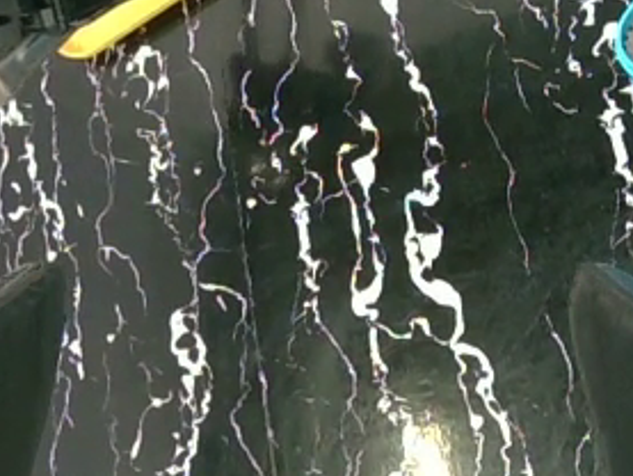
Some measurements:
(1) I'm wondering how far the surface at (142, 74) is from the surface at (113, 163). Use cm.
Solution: around 6.6 centimeters
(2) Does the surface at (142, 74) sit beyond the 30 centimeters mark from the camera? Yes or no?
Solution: yes
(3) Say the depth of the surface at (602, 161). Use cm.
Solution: around 46.7 centimeters
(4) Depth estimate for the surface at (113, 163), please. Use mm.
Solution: around 628 millimeters
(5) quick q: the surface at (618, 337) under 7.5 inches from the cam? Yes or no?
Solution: yes
